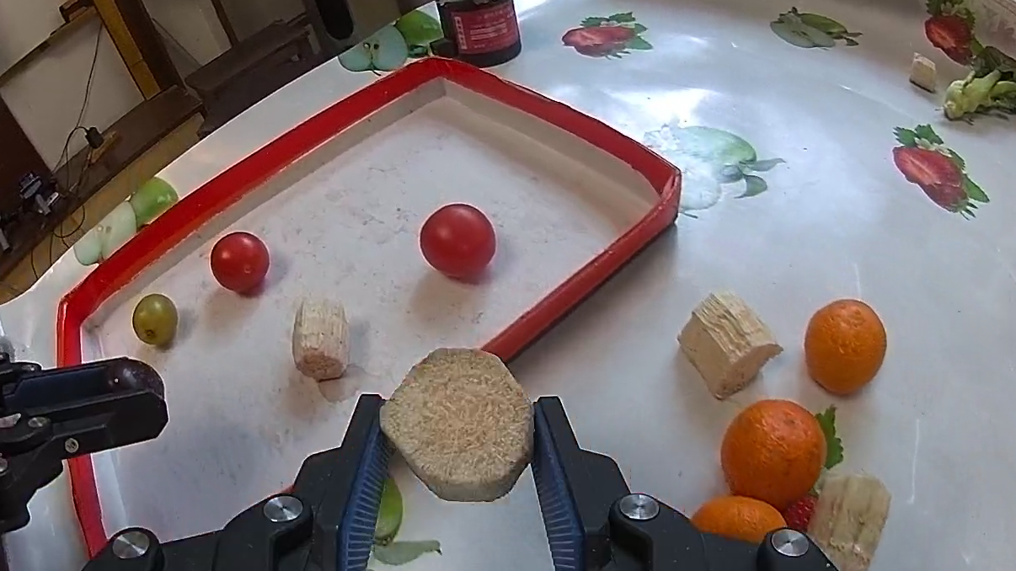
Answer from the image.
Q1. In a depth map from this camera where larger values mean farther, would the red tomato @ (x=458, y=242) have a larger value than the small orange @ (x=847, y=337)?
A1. yes

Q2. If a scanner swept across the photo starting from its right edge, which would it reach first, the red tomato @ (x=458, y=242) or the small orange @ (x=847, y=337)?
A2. the small orange

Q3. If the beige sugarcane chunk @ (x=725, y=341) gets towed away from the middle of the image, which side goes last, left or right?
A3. left

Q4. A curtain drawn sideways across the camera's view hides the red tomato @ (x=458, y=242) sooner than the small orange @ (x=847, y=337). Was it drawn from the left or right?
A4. left

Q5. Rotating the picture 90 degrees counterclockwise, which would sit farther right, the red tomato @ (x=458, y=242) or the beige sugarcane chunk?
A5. the beige sugarcane chunk

